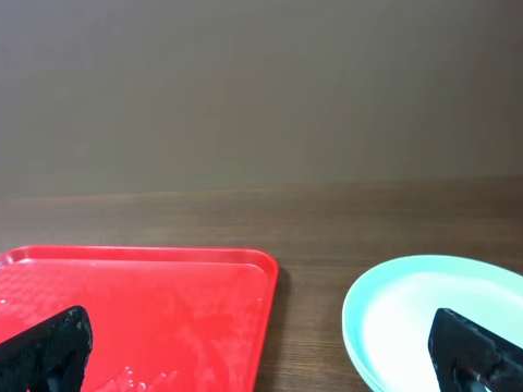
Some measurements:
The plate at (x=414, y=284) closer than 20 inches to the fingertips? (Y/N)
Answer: Y.
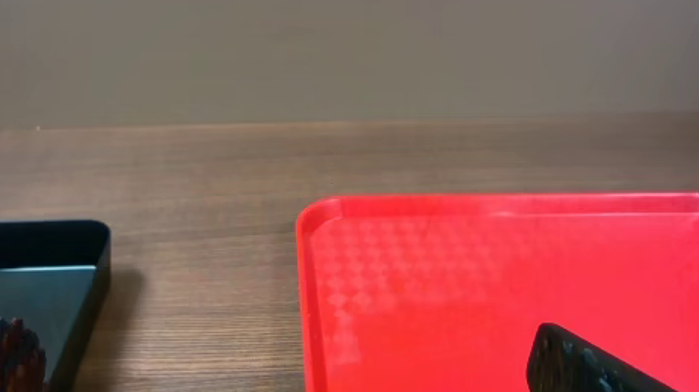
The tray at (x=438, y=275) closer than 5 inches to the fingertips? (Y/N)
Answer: N.
